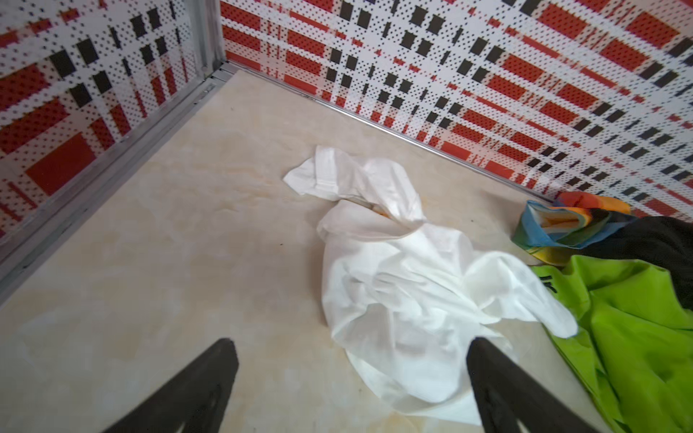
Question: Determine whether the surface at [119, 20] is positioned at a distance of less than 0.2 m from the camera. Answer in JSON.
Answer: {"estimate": false}

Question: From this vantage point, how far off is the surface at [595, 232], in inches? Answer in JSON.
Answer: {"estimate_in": 15.3}

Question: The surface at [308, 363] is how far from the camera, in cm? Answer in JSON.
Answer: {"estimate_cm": 23.8}

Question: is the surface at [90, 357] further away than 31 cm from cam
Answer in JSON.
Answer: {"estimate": false}

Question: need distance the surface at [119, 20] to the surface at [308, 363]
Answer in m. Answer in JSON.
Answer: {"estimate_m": 0.443}

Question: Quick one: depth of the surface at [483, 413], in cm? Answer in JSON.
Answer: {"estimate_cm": 8.3}

